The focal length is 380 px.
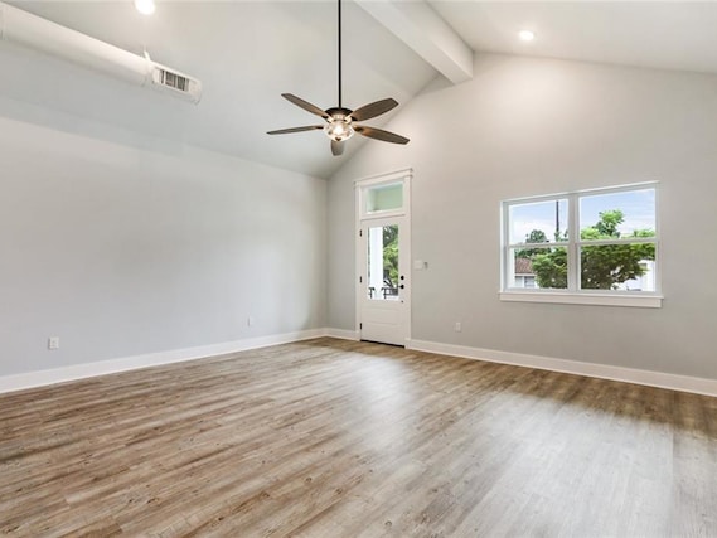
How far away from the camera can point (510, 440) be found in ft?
8.96

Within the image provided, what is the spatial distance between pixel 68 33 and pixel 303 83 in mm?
2513

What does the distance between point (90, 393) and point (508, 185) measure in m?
5.38

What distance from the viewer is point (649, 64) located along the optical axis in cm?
393

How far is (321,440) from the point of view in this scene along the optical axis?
2.72 metres

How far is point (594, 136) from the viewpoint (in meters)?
4.36

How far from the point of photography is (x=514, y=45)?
15.2 ft

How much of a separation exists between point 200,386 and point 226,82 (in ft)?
11.6

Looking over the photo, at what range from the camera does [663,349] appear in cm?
397

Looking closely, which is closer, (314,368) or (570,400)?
(570,400)

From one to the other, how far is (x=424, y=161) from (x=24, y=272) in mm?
5180

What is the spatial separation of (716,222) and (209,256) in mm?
5911

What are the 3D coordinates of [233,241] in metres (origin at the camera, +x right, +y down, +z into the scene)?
(-1.93, -0.43, 5.77)

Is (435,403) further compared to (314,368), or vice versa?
(314,368)

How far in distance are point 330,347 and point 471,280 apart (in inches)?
96.3

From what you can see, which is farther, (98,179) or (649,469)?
(98,179)

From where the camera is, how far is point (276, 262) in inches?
251

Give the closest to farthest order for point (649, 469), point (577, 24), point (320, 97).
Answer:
point (649, 469) < point (577, 24) < point (320, 97)

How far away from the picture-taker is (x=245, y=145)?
18.4ft

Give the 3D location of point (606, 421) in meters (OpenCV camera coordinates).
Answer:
(2.01, 1.24, 3.09)

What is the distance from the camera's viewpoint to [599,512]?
1925 millimetres

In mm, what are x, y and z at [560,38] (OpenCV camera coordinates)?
(2146, -2457, 4046)

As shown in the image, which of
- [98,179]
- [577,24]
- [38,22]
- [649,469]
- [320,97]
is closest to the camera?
[649,469]
